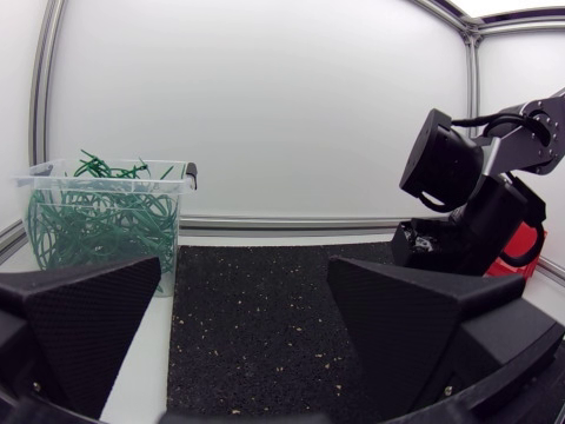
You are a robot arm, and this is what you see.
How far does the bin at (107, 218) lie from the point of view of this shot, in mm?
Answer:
282 millimetres
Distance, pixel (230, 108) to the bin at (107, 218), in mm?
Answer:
382 millimetres
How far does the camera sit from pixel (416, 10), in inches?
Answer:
24.0 inches
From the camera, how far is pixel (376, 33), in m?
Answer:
0.600 metres
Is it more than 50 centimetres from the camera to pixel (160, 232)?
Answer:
no
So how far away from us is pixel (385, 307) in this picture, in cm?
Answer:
7.7 centimetres
